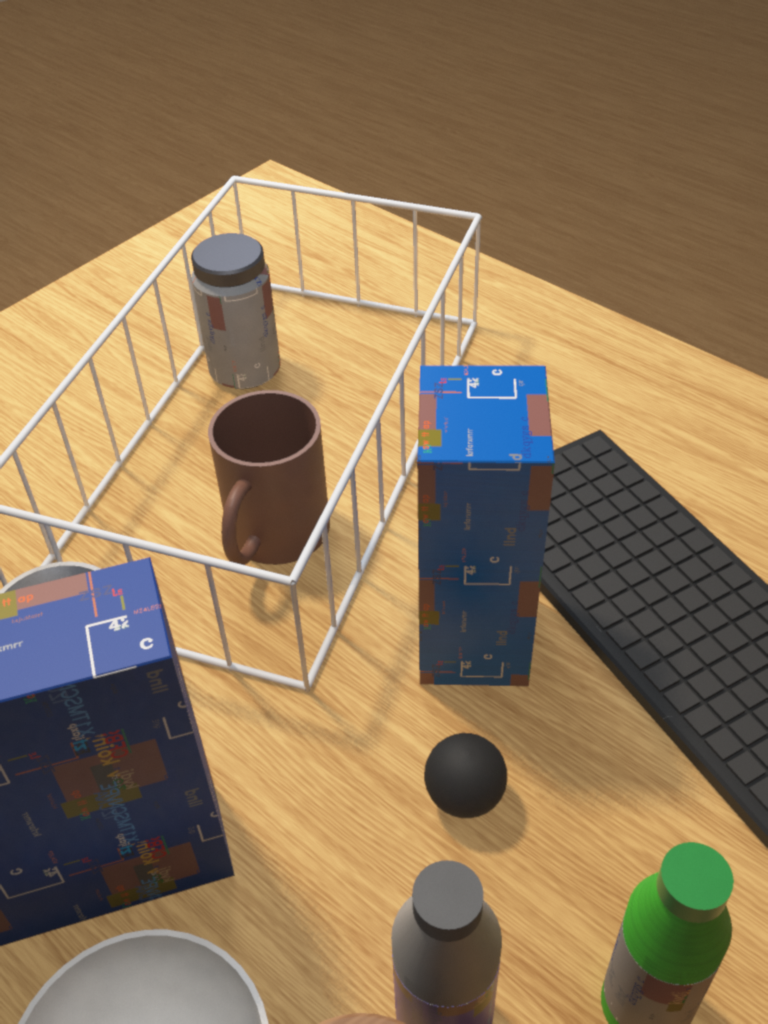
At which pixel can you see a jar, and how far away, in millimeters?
(235,310), 855 millimeters

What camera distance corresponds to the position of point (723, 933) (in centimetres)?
47.7

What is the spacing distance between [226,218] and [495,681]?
24.19 inches

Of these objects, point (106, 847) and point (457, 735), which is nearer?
point (106, 847)

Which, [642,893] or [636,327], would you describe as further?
[636,327]

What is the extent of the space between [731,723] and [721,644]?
5.9 cm

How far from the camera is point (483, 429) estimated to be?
0.579m

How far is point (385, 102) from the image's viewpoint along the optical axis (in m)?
3.052

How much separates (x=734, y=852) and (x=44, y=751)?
38.8 cm

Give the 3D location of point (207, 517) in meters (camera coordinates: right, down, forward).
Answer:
(-0.132, 0.004, 0.819)

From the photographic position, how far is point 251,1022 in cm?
54.4

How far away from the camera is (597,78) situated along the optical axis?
311.4 centimetres

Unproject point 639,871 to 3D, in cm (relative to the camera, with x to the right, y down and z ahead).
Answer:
(14.5, 20.4, 62.0)

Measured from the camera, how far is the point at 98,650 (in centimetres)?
47.4

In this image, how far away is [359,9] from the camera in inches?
137.43

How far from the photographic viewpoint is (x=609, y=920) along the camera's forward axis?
23.66 inches

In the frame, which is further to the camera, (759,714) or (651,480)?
(651,480)

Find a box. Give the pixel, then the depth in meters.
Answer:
(481, 520), 0.594 meters

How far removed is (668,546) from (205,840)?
376mm
